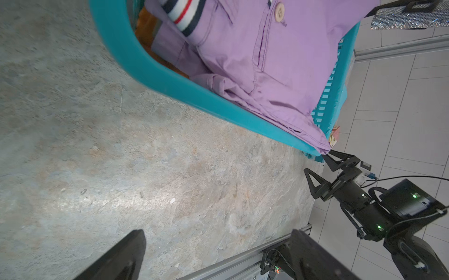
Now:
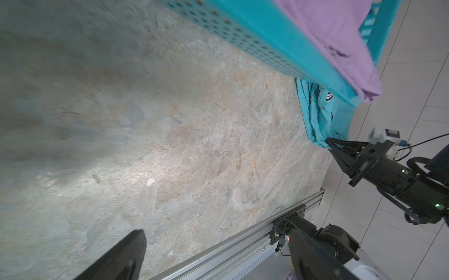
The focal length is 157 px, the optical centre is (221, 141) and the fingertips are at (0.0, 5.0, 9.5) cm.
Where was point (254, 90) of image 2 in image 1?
[248, 138]
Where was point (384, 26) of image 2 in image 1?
[331, 108]
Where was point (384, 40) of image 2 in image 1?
[333, 114]
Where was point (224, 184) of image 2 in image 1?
[223, 208]
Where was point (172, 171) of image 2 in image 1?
[187, 194]
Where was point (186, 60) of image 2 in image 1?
[206, 120]
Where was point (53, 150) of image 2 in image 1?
[123, 173]
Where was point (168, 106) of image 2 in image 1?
[191, 148]
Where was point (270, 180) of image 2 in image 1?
[260, 210]
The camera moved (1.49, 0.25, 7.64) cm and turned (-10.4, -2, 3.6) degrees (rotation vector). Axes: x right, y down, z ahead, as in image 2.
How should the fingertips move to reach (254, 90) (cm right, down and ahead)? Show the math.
Same point in image 1: (248, 138)
Lens distortion: small, but non-square pixels can throw off triangulation
Depth ≈ 22.5 cm
Right of the camera ≈ 4.6 cm
Down from the camera ≈ -6.8 cm
Offset = (right, down, depth) − fingertips = (4.6, -6.8, 22.5) − (0.0, 5.0, 9.5) = (4.6, -11.8, 13.0) cm
Would closing now pinch that exact spot? no
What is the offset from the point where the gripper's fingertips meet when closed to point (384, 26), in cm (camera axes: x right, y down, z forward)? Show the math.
Same point in image 1: (331, 108)
Lens distortion: small
With the camera's turn undone = (331, 108) rotated by (10.4, 2, -3.6) degrees = (343, 67)
Shift in x = 343 − 384 = -41 px
Pixels from centre = 343 − 221 = 122 px
Depth = (focal length × move right − pixels from centre × move ahead) ÷ shift = (157 × 1.49 − 122 × 7.64) ÷ (-41) = (233.93 − 932.08) ÷ (-41) = -698.15 ÷ (-41) = 17.0 cm
Right of the camera ≈ 17.6 cm
Down from the camera ≈ -11.7 cm
Offset = (right, down, depth) − fingertips = (17.6, -11.7, 17.0) − (0.0, 5.0, 9.5) = (17.6, -16.7, 7.5) cm
Would closing now pinch that exact spot? no
